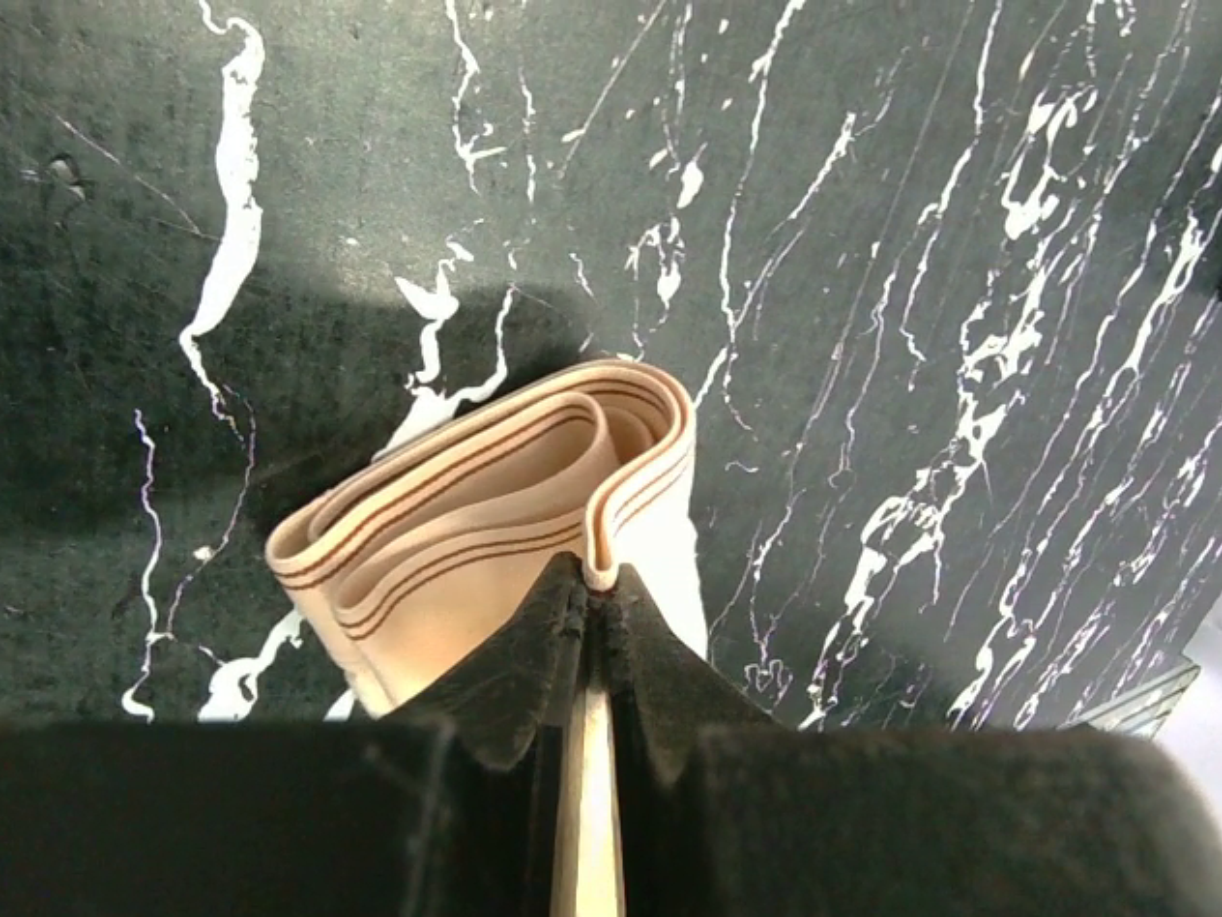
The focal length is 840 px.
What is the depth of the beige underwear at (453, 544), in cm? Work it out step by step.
True size ≈ 7.5 cm
Edges: (277, 577), (686, 501)
Size in the image = √((686 - 277)² + (577 - 501)²) = 416 px
Depth = focal length × true size / size in the image = 840 × 7.5 / 416 = 15.1 cm
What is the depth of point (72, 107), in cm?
11.4
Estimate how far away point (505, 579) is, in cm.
15.1
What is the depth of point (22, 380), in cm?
12.7
